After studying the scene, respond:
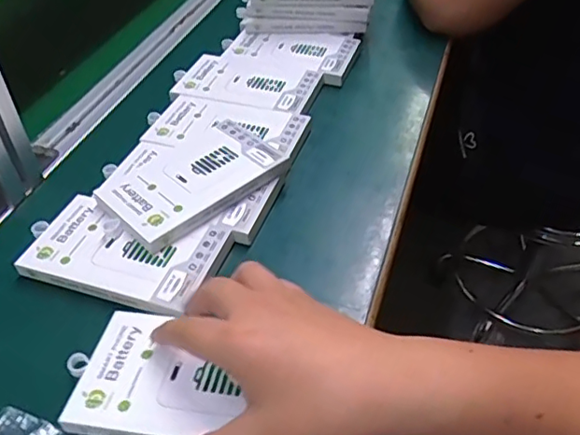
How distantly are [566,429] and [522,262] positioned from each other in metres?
1.018

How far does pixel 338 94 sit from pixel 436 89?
0.341 feet

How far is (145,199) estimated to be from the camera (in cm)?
42.2

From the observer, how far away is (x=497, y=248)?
1.209 m

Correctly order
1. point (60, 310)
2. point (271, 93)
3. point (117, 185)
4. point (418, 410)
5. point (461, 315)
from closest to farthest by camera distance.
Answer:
point (418, 410) → point (60, 310) → point (117, 185) → point (271, 93) → point (461, 315)

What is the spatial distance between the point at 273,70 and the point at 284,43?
55mm

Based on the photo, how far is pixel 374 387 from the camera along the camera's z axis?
0.833ft

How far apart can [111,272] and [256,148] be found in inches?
5.88

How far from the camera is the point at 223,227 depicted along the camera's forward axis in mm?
418

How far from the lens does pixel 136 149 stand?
0.489m

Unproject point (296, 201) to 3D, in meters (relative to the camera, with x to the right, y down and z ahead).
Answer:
(0.005, -0.013, 0.463)

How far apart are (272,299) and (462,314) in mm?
914

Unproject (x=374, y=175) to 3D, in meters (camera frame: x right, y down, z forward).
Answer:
(0.072, -0.036, 0.484)

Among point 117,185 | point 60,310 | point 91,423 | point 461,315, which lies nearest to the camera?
point 91,423

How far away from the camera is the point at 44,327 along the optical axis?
371 millimetres

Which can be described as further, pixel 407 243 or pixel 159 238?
pixel 407 243

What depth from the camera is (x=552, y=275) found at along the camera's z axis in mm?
1225

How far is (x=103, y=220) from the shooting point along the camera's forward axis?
1.386 ft

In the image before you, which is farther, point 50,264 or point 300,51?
point 300,51

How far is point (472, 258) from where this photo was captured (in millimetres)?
1227

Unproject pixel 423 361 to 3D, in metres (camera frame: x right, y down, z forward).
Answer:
(0.062, 0.067, 0.267)

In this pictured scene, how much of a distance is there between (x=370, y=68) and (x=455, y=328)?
2.258 ft
